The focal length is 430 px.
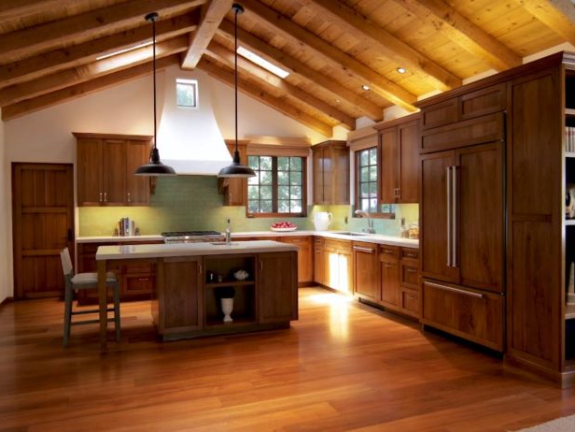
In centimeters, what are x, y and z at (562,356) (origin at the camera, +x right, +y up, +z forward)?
(206, -106, 338)

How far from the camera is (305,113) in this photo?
7.82 meters

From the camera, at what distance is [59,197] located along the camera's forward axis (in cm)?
645

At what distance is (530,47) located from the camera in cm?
429

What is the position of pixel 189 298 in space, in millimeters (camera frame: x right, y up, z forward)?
(-1019, -852, 4397)

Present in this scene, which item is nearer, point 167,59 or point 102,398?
point 102,398

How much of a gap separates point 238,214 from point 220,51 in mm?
2657

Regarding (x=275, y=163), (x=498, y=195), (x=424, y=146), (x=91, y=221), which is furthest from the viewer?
(x=275, y=163)

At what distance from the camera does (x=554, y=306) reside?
11.2 ft

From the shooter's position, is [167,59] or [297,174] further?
[297,174]

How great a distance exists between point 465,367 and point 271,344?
175 centimetres

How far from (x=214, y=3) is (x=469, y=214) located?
3369mm

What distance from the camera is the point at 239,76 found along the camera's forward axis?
23.7ft

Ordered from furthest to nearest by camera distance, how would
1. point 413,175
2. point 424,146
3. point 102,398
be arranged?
1. point 413,175
2. point 424,146
3. point 102,398

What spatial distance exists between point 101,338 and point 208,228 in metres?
3.42

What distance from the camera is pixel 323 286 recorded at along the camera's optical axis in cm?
733

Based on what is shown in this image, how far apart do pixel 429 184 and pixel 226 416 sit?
3050 millimetres

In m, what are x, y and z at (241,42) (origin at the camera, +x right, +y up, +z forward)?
(-0.63, 2.33, 5.78)

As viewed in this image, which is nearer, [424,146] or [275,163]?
[424,146]

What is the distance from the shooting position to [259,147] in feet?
24.6

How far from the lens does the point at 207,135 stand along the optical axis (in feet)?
22.0

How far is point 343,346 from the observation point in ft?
14.0

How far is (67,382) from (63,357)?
0.65 metres
